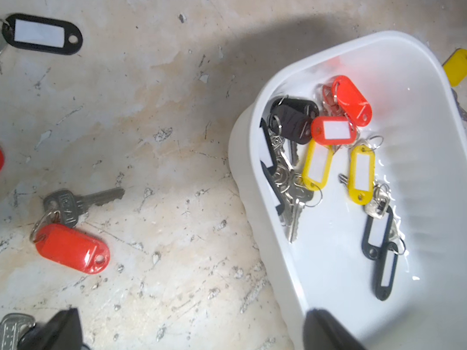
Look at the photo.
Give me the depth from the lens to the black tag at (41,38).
Its depth is about 7.7 inches.
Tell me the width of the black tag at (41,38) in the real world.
The black tag at (41,38): about 0.9 inches.
